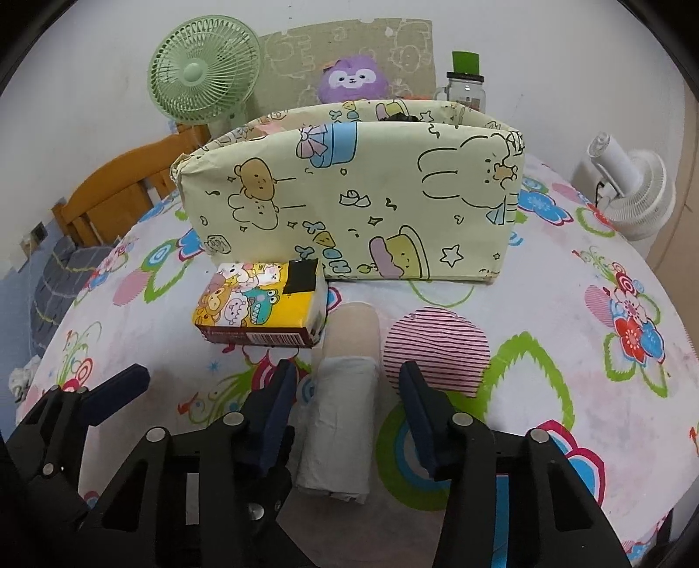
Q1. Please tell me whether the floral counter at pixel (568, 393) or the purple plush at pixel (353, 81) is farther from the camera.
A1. the purple plush

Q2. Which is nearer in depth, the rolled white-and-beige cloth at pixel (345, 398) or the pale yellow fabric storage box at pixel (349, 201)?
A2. the rolled white-and-beige cloth

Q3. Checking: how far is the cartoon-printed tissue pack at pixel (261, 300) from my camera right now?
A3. 13.8 centimeters

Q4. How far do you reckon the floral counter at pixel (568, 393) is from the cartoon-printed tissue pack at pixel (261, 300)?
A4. 17.4 centimeters

